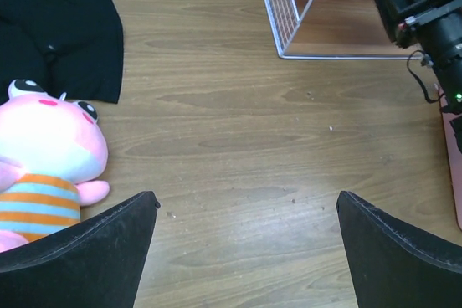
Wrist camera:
Q1. from the fingertips, is the black cloth at [57, 28] under 70 cm away
A. Yes B. No
A1. A

Q2. from the fingertips, is the toy at [48, 143] under 50 cm away
A. Yes B. No
A2. A

